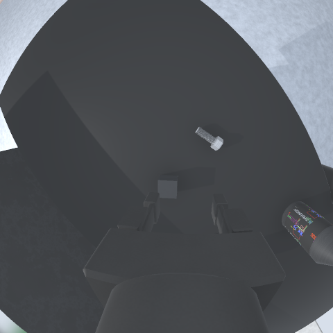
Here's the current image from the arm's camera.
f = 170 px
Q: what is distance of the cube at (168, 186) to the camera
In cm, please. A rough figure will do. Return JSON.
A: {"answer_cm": 26}
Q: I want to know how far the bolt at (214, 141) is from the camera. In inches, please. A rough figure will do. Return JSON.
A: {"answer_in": 10}
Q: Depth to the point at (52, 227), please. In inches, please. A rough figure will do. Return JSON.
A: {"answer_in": 20}
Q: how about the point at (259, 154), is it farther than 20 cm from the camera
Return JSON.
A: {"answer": true}
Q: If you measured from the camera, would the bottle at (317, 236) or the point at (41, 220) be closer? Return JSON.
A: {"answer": "bottle at (317, 236)"}
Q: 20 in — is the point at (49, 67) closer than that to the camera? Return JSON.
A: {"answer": true}
